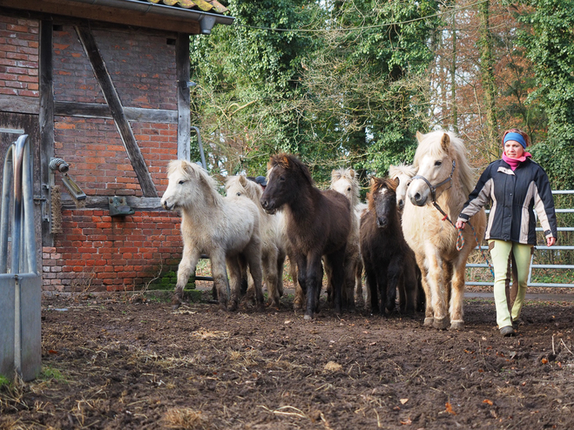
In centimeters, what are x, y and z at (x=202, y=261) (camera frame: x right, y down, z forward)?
(-311, 171, 2242)

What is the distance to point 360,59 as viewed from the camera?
2042 centimetres

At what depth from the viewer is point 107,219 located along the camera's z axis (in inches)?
380

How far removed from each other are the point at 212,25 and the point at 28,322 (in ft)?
22.7

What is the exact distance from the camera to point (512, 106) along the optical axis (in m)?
23.0

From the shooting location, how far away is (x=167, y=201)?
826 cm

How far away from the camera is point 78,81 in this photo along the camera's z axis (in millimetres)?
9484

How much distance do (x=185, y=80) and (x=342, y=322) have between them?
5.02 metres

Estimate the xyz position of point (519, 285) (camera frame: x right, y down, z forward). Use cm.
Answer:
(265, 80, 695)

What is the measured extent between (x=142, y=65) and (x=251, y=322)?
4884mm

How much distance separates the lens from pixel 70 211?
370 inches

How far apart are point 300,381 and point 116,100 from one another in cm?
661

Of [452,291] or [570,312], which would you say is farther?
[570,312]

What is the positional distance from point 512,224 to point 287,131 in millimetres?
13426

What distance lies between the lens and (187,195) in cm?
852

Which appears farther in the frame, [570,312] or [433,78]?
[433,78]

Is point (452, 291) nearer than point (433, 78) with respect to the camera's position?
Yes

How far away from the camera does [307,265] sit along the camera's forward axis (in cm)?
841

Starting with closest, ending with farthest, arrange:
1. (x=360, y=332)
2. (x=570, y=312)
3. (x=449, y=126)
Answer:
1. (x=360, y=332)
2. (x=570, y=312)
3. (x=449, y=126)

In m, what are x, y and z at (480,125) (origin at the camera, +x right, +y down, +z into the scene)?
(6.62, -3.06, 20.89)

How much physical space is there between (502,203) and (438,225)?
80cm

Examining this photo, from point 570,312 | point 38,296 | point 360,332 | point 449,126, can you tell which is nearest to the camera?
point 38,296

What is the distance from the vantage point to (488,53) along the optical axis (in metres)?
20.8
